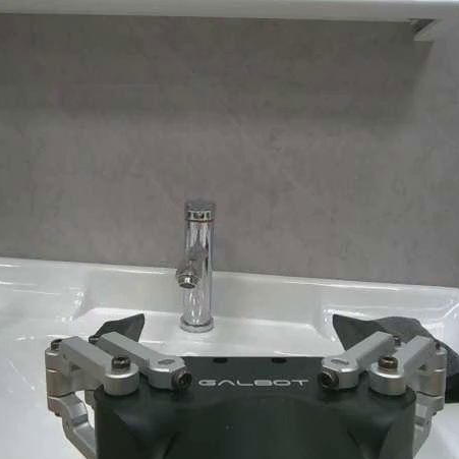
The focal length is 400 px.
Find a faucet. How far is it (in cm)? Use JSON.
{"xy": [191, 274], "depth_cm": 44.7}
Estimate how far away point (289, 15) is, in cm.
51.3
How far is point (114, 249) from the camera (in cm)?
63.1
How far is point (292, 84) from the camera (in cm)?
56.4
